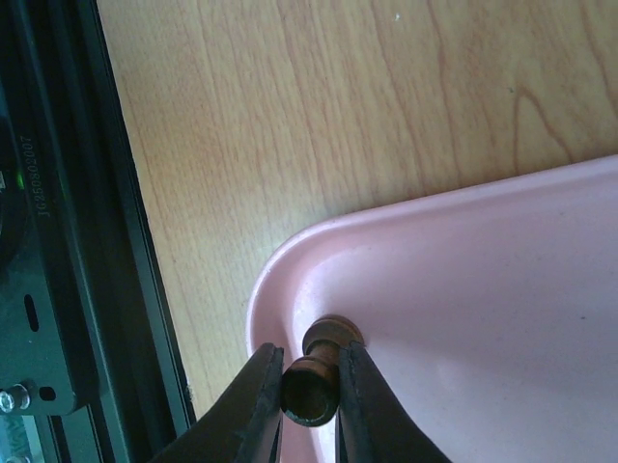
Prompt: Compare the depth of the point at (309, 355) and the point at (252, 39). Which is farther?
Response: the point at (252, 39)

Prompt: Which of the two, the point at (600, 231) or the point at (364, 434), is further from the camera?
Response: the point at (600, 231)

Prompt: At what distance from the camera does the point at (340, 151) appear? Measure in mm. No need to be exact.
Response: approximately 106 mm

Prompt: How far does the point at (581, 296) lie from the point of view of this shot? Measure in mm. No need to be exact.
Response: approximately 86 mm

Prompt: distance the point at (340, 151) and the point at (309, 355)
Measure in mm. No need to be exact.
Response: approximately 55 mm

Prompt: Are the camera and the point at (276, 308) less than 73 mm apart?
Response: nope

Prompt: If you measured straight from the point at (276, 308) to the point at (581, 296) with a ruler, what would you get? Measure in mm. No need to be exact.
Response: approximately 77 mm

